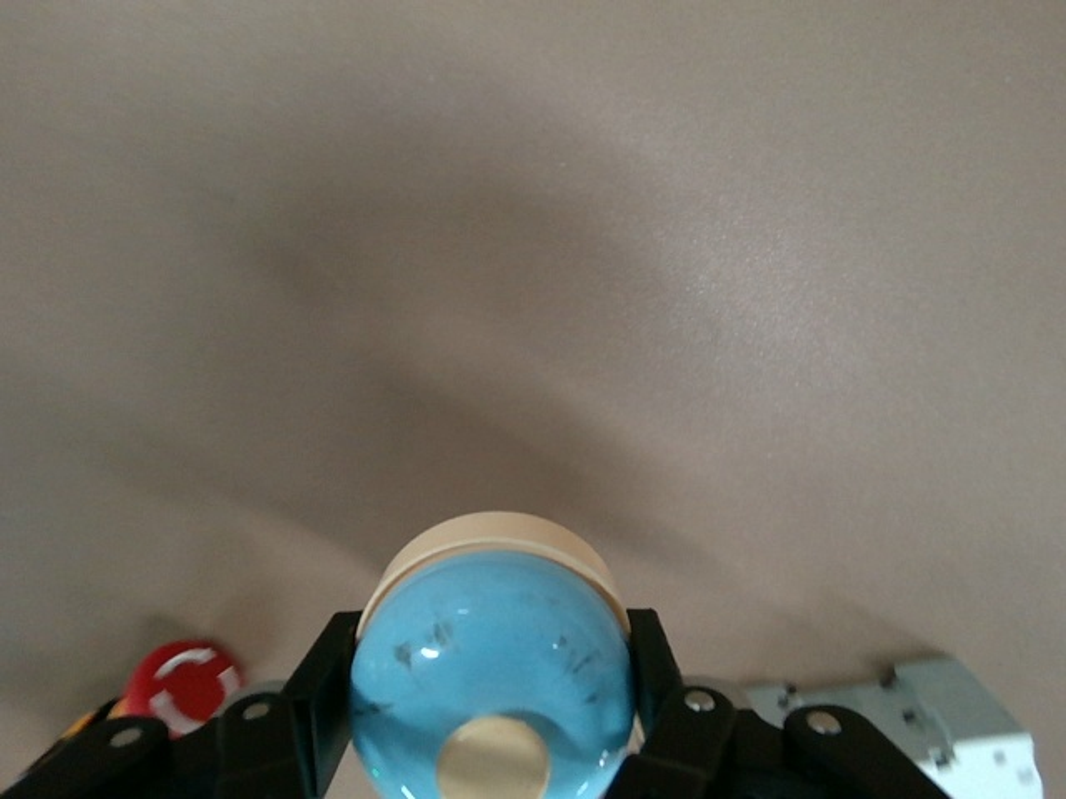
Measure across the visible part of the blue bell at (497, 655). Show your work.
Physical span ~ 5.2 cm
Opposite edges: (355, 655), (628, 655)
Span in pixels = 628 - 355 = 273 px
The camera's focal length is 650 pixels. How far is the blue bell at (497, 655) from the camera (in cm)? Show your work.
Distance from the camera = focal length * physical span / span in pixels = 650 * 5.2 / 273 = 12.4 cm
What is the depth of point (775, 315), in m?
0.180
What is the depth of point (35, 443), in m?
0.203
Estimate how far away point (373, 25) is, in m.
0.168
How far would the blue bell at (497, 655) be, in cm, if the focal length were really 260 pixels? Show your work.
Distance from the camera = focal length * physical span / span in pixels = 260 * 5.2 / 273 = 5.0 cm
